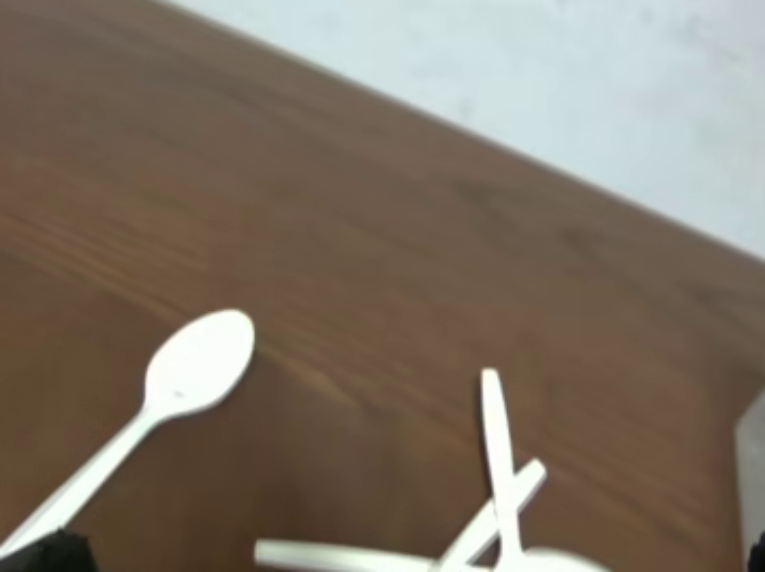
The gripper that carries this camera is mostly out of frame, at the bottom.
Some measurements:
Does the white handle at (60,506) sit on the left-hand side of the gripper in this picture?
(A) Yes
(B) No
A
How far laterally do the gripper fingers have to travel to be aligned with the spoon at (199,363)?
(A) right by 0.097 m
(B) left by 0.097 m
B
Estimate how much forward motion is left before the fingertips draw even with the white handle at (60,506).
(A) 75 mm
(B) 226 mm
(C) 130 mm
C
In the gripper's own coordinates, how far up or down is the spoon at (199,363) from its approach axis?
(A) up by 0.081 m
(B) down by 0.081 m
B
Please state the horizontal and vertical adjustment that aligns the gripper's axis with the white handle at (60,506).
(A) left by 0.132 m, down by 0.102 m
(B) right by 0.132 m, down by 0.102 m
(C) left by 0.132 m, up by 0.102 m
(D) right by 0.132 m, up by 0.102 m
A
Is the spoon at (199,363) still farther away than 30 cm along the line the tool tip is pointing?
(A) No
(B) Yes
A
